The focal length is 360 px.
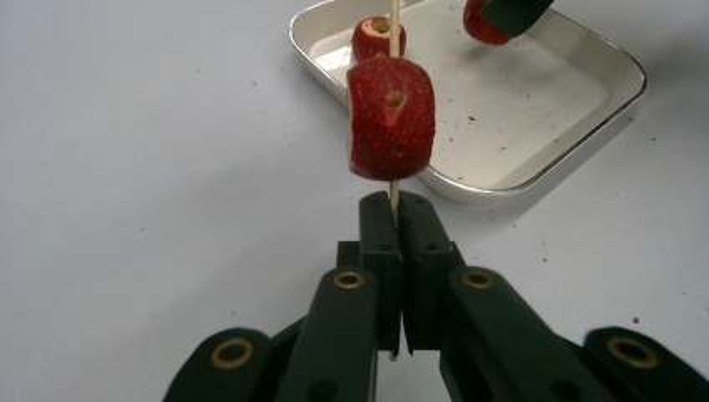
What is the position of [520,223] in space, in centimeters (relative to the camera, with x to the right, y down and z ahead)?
(7.1, 1.0, 15.5)

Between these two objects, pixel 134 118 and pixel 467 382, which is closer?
pixel 467 382

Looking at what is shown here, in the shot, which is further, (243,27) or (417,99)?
(243,27)

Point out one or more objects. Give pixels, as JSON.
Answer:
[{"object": "thin wooden skewer", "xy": [393, 200]}]

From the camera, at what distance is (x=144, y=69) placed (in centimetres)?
19.3

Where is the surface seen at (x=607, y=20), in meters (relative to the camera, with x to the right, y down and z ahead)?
(0.179, -0.127, 0.254)

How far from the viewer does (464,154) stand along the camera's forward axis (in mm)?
170

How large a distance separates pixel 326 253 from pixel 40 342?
9.8cm

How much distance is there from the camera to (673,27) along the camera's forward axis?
0.255m

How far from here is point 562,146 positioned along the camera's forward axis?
17.8cm

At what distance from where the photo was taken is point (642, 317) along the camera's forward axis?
135 millimetres

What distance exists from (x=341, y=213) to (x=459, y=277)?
8.8cm

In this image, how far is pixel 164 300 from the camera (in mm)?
127

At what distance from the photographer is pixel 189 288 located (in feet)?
0.426

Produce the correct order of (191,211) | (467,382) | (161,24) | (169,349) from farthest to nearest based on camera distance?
(161,24)
(191,211)
(169,349)
(467,382)

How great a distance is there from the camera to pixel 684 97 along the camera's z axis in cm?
21.1

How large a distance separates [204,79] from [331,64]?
0.068 meters

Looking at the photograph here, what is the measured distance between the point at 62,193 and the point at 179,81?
7.8 cm
